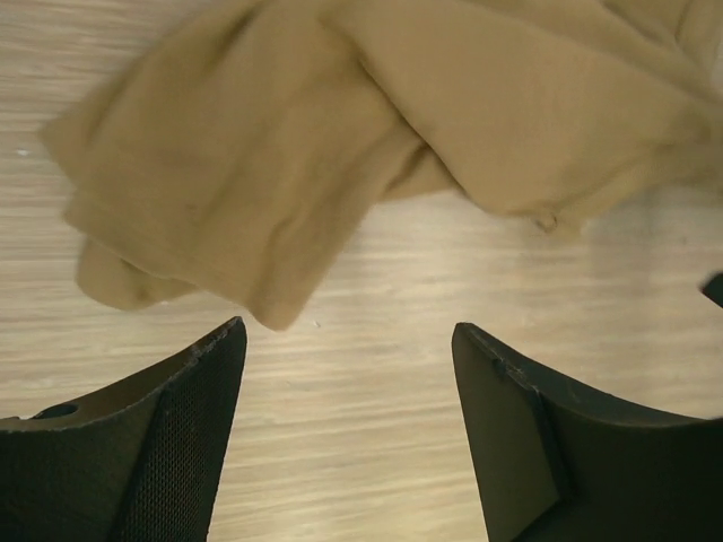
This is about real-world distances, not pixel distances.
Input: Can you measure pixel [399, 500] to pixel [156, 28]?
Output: 33.9 centimetres.
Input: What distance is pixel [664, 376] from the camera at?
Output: 35.8 centimetres.
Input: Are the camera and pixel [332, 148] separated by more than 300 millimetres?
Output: Nope.
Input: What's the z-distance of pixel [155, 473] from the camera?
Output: 7.9 centimetres.
